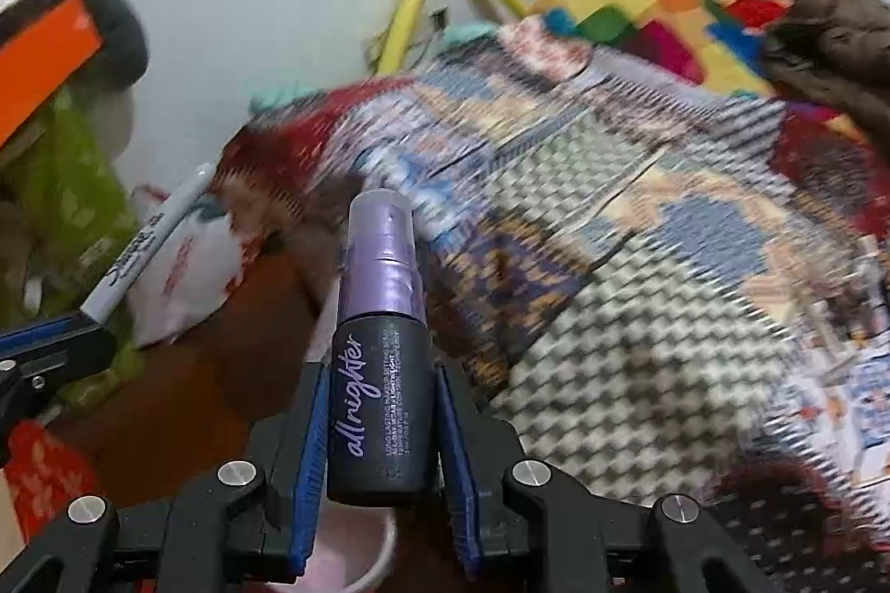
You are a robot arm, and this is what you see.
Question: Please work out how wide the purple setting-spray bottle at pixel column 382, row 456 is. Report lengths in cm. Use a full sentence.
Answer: Width-wise, the purple setting-spray bottle at pixel column 382, row 456 comes in at 2.3 cm.

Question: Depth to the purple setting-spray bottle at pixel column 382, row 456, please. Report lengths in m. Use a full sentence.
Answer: The z-distance from the camera to the purple setting-spray bottle at pixel column 382, row 456 is 0.097 m.

